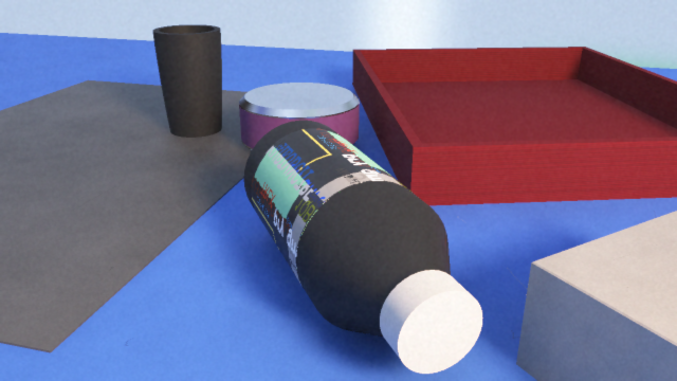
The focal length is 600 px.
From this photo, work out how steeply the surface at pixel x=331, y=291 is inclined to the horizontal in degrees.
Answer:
90
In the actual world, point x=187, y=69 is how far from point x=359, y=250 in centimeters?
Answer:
27.2
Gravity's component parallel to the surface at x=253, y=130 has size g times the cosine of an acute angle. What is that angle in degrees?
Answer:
0
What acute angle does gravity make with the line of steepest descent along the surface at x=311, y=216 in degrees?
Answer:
39
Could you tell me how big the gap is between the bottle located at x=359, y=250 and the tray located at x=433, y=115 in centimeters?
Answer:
3.7
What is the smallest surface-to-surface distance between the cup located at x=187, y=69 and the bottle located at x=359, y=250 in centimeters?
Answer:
16.0
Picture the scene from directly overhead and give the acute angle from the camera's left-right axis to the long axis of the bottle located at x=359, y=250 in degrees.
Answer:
68
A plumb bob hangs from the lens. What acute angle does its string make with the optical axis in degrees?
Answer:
67
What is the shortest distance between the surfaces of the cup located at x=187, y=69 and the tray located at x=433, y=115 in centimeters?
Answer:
11.5
